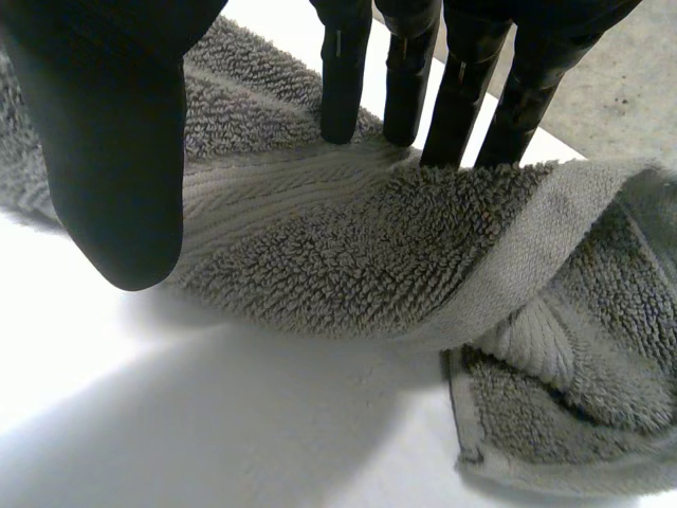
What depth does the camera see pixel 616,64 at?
51.3 cm
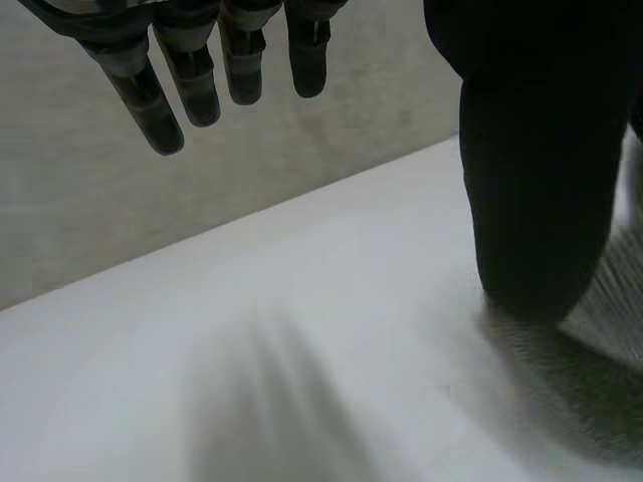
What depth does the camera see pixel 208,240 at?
61.6 cm
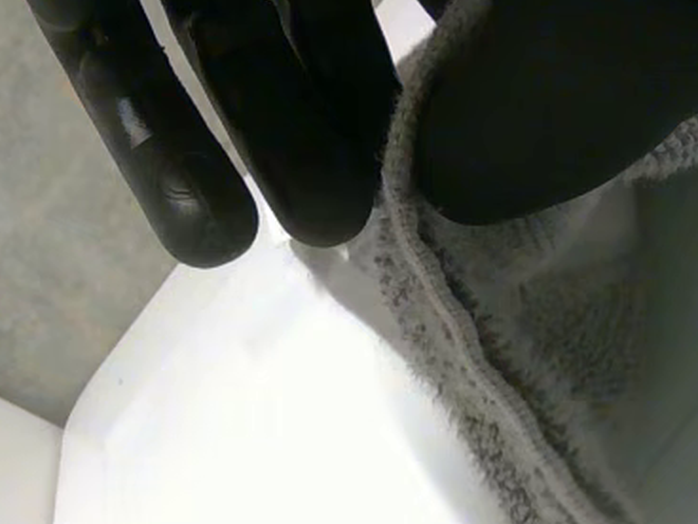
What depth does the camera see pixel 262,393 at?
36.9 cm
